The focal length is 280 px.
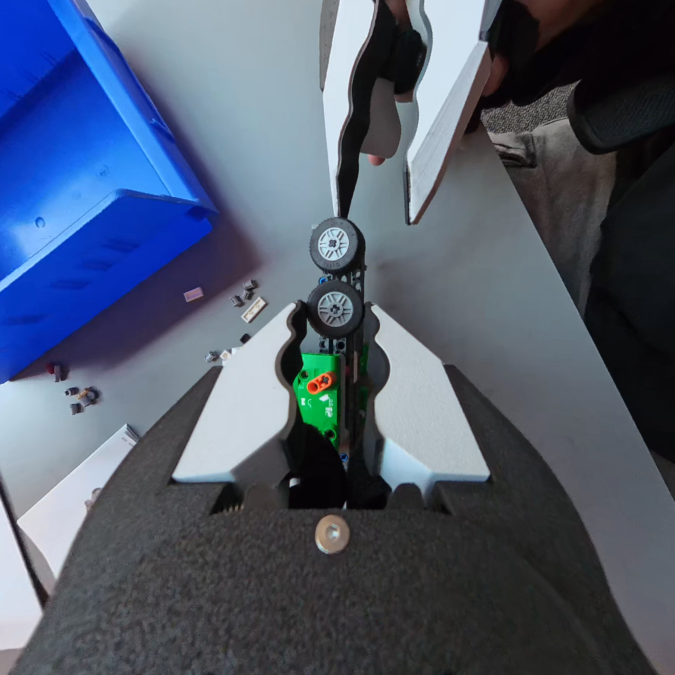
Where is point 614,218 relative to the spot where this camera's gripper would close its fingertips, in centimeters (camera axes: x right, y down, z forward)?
(26.0, -9.7, 11.3)

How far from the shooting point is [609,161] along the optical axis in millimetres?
331

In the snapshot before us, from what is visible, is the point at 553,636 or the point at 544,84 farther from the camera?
the point at 544,84

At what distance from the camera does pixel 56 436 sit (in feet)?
0.919

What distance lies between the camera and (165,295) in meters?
0.251

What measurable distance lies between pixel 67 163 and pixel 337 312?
0.291 m

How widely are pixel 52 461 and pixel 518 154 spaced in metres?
0.597

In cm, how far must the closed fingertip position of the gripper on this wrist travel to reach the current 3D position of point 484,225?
14.6

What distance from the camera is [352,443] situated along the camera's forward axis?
0.556ft

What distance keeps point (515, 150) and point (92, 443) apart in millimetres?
547

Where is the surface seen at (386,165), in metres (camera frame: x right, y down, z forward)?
(0.038, -0.133, 0.218)

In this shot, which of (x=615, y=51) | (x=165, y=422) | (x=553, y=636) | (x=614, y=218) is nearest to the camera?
(x=553, y=636)

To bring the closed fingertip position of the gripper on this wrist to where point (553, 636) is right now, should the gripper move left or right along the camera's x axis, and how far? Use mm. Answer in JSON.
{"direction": "right", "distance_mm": 30}

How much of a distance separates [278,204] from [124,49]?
0.179m

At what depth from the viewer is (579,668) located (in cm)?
3.7

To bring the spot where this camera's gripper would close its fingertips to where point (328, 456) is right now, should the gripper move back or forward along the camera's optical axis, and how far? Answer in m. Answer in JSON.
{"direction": "back", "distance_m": 0.059}

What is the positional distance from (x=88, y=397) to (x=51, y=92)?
26.6cm

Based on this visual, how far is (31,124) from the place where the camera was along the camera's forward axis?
0.245 m

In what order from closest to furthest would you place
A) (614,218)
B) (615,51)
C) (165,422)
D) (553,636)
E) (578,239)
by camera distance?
(553,636) < (165,422) < (615,51) < (614,218) < (578,239)

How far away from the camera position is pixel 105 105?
23.6 centimetres

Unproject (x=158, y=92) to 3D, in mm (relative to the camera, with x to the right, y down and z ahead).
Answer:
(-147, -201, 232)

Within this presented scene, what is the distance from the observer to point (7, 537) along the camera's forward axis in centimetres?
29.6

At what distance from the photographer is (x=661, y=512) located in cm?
22.2

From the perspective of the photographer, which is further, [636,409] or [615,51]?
[636,409]

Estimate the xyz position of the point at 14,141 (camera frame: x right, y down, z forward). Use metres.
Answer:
(-0.283, -0.172, 0.249)

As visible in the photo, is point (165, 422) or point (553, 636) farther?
point (165, 422)

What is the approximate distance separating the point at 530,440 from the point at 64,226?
1.437 feet
